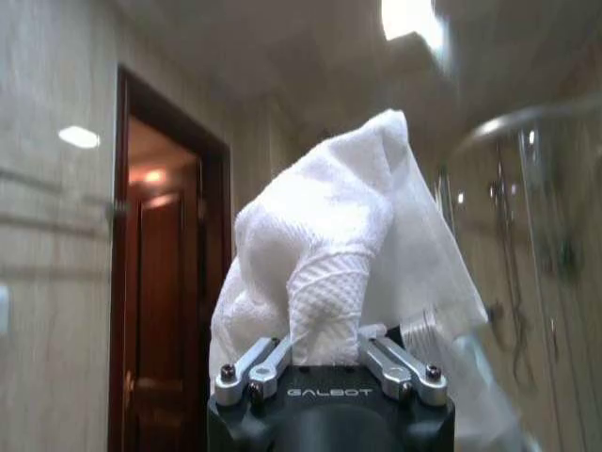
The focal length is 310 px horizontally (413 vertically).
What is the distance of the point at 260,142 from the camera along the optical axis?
203.0cm

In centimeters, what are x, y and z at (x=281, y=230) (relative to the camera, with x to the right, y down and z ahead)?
(-1.3, 0.0, 17.3)

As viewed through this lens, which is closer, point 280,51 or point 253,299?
point 253,299

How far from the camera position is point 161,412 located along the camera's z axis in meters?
1.905

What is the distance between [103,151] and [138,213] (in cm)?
99.8

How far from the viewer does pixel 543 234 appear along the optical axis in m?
2.201

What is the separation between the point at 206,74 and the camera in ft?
5.932

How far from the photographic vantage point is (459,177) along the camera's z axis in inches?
100.49

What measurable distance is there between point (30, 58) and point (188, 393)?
1.469 meters

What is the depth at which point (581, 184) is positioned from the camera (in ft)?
6.472

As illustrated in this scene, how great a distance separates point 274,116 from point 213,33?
0.612 meters

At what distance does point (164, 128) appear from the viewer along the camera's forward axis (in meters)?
1.660

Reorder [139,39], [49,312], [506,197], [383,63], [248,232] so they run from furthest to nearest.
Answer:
[506,197] > [383,63] > [139,39] > [49,312] > [248,232]

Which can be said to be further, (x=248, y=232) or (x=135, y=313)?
(x=135, y=313)

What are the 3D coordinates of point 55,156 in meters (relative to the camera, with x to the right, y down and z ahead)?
(-0.882, -0.191, 1.064)

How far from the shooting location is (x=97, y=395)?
43.79 inches

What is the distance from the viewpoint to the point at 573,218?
6.832 feet

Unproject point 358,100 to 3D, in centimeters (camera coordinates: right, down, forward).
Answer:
(37.7, -68.0, 213.8)

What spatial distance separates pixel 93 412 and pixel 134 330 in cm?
98.4

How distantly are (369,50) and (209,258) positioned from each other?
1.351 m

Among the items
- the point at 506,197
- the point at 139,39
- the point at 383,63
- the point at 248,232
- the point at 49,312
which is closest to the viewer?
the point at 248,232

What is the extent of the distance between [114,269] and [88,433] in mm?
449

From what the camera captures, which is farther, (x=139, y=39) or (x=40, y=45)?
(x=139, y=39)
